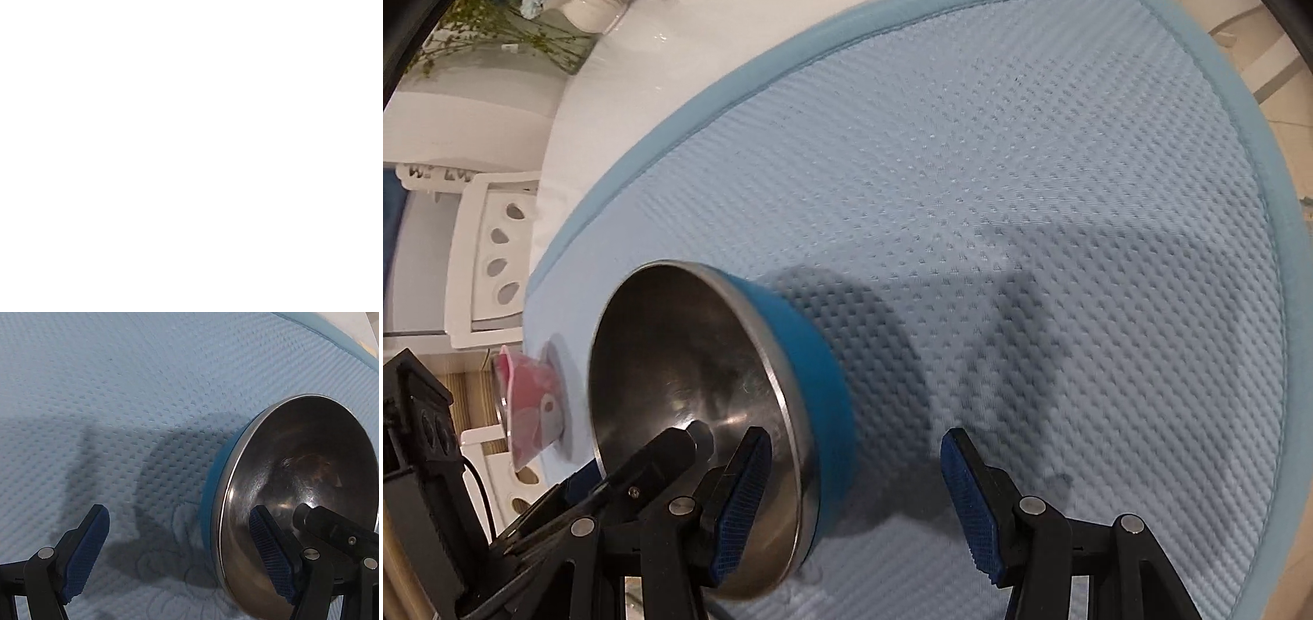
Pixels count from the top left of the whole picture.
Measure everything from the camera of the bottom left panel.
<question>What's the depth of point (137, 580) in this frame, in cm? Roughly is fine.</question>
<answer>Around 13 cm.</answer>
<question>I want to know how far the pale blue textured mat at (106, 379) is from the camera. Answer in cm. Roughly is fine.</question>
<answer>The depth is 12 cm.</answer>
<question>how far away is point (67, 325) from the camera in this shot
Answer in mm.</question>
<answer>Looks like 118 mm.</answer>
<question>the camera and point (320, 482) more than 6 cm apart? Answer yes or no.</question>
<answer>Yes</answer>
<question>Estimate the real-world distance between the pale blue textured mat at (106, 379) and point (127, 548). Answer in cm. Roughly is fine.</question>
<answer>It's about 10 cm.</answer>
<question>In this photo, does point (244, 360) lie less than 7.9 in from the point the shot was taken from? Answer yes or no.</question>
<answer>Yes</answer>
